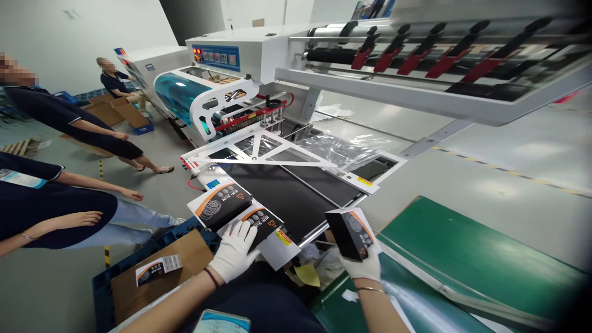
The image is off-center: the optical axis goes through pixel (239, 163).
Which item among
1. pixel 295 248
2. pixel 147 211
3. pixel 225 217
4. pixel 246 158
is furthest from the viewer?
pixel 147 211

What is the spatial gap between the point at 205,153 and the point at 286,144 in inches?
19.15

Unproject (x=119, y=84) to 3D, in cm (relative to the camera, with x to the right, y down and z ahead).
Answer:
(-210.2, -184.2, 252.1)

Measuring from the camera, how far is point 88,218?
64.0 centimetres

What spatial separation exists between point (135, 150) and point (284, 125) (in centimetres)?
165.9

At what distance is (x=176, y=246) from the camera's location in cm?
120.9

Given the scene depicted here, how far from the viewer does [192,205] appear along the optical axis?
0.446 metres

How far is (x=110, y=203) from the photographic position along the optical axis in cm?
83.9

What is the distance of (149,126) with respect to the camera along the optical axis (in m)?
2.767

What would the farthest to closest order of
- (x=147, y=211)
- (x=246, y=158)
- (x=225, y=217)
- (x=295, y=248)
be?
(x=147, y=211) → (x=246, y=158) → (x=295, y=248) → (x=225, y=217)

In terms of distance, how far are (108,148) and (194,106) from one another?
1400mm

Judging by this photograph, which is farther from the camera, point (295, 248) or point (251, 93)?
point (251, 93)

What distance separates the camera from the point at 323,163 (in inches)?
29.13

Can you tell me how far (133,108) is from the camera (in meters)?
2.467

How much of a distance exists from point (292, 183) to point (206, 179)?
490mm

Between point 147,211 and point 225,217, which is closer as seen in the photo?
point 225,217

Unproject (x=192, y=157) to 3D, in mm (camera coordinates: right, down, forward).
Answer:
(-282, -49, 866)

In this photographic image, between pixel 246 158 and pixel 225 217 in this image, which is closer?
pixel 225 217

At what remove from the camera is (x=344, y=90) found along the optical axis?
2.020 feet

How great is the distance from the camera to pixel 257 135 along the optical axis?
0.920 m

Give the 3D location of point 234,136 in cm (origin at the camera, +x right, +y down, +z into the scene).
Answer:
(-2.8, -24.1, 94.4)

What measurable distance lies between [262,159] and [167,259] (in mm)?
1160

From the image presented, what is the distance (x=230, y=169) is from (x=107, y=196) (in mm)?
762
